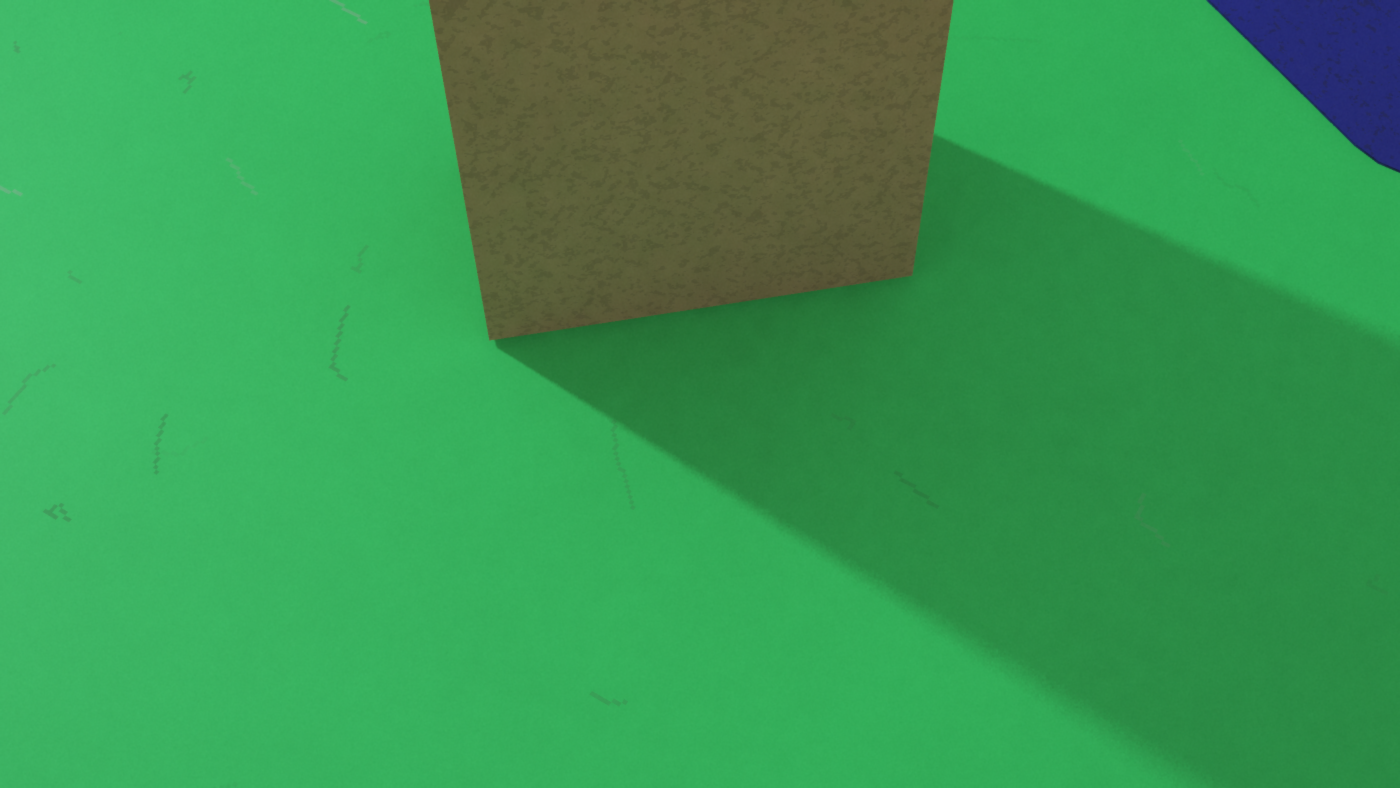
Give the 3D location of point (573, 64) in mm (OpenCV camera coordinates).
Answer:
(-18, -47, 274)

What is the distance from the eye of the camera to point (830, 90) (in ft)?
0.95

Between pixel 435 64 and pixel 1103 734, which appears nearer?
pixel 1103 734

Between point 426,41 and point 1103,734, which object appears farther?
point 426,41

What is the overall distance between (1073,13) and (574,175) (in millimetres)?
123

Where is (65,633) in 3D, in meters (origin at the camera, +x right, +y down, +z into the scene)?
(-0.099, 0.037, 0.301)

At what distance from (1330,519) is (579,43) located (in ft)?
0.47

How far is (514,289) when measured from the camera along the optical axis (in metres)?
0.32

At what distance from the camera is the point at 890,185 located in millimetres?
312

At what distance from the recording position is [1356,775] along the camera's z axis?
11.31 inches

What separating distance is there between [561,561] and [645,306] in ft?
0.16

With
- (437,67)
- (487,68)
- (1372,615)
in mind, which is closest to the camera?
(487,68)

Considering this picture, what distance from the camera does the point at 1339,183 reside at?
34.7 centimetres

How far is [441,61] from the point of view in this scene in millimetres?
269

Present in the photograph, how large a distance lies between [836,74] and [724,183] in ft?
0.09

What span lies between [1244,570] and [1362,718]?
2.9 cm

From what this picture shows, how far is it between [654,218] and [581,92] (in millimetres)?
34

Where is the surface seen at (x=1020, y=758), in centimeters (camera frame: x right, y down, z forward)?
(4.8, 5.5, 28.9)

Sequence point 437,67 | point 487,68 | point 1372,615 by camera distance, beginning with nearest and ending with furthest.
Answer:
point 487,68
point 1372,615
point 437,67

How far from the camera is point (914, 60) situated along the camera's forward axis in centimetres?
28.7

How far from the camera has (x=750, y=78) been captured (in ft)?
0.93

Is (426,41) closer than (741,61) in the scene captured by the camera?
No

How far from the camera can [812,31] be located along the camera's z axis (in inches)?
10.93
